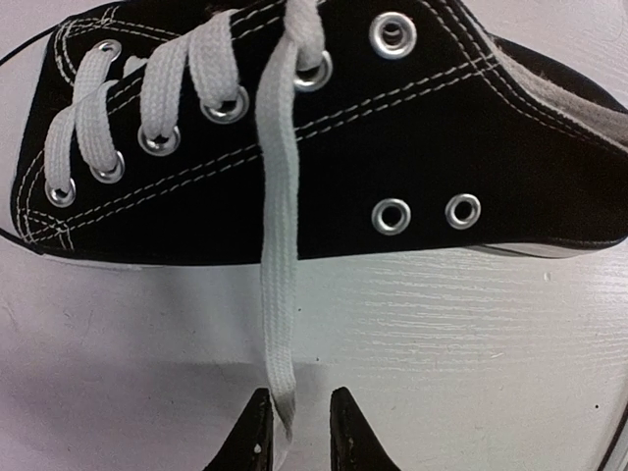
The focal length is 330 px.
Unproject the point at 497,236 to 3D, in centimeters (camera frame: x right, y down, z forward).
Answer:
(4.8, 0.2, 7.4)

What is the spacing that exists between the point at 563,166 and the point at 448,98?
3.8cm

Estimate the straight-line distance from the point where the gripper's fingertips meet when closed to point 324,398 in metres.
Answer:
0.019

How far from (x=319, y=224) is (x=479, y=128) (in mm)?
42

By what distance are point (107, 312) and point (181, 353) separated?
33 mm

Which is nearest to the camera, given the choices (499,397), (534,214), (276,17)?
(276,17)

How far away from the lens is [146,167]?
2.66 inches

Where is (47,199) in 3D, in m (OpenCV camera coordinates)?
(-0.067, -0.008, 0.069)

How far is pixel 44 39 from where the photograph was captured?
0.239 ft

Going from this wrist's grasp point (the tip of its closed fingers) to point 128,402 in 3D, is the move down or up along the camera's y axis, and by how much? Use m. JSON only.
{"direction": "down", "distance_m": 0.019}

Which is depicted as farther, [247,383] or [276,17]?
[247,383]

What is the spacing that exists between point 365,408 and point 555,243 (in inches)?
3.34

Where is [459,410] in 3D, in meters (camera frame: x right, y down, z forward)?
(0.060, 0.071, 0.109)

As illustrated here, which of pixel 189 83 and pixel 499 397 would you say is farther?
pixel 499 397

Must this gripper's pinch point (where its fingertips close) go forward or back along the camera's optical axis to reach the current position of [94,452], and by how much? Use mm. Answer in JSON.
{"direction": "forward", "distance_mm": 19}

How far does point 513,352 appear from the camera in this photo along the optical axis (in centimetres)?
10.7

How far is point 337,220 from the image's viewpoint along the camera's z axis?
0.074m

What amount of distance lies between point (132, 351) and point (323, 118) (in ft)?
0.353

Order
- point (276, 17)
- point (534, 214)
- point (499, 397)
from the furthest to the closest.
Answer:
point (499, 397) → point (534, 214) → point (276, 17)

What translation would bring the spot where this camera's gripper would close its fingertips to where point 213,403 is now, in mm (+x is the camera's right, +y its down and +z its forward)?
(-35, 13, 16)

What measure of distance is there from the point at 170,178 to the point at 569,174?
0.323ft

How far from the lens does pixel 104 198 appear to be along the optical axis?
2.79 inches

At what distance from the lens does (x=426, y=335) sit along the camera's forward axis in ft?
0.353

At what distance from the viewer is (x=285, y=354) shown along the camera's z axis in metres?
0.094

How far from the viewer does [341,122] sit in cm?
6.4

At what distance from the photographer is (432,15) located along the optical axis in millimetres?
52

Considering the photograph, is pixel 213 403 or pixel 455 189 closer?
pixel 455 189
